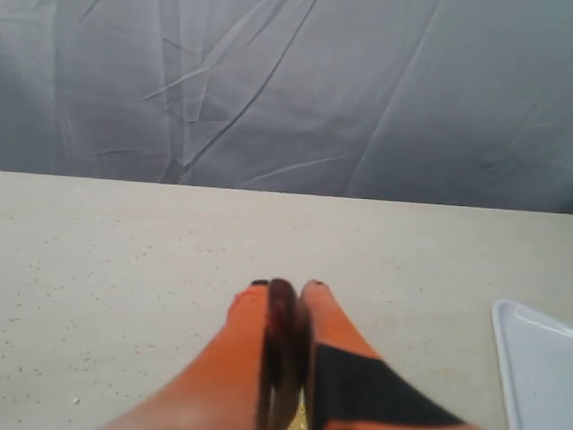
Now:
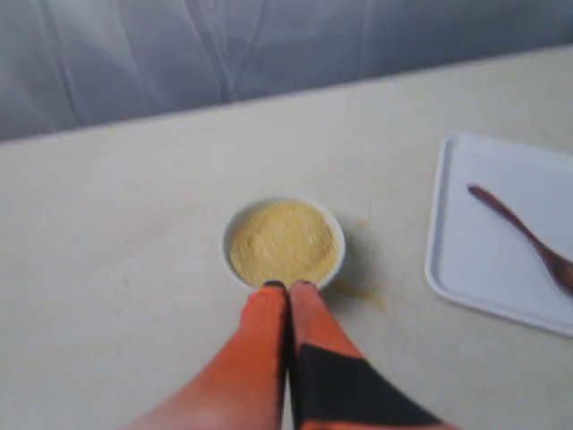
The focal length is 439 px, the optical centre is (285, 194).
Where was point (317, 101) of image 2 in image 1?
[314, 218]
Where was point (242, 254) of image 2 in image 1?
out of view
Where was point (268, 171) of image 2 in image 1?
hidden
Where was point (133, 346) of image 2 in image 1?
out of view
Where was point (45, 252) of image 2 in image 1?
out of view
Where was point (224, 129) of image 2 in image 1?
[178, 228]
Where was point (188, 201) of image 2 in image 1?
[91, 359]
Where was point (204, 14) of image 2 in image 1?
[184, 60]
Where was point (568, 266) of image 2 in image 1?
out of view
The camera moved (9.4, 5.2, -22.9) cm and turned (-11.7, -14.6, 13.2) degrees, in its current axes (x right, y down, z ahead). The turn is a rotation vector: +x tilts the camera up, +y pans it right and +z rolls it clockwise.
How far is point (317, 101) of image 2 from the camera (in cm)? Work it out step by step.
Match in image 1: (314, 218)
Lens distortion: small
With the camera's turn undone = (314, 218) rotated by (11.7, 14.6, -13.2) degrees = (426, 106)
Shift in x = 426 - 317 = 109 px
Pixels from centre = 426 - 285 = 141 px
Depth = (focal length * move right - pixels from centre * move ahead) / shift = (439 * 9.4 - 141 * (-22.9)) / 109 = (4126.6 - (-3228.9)) / 109 = 7355.5 / 109 = 67.5 cm
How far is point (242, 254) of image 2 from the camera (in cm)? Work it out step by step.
Match in image 1: out of view, so can't triangulate
Estimated depth ~ 44.9 cm
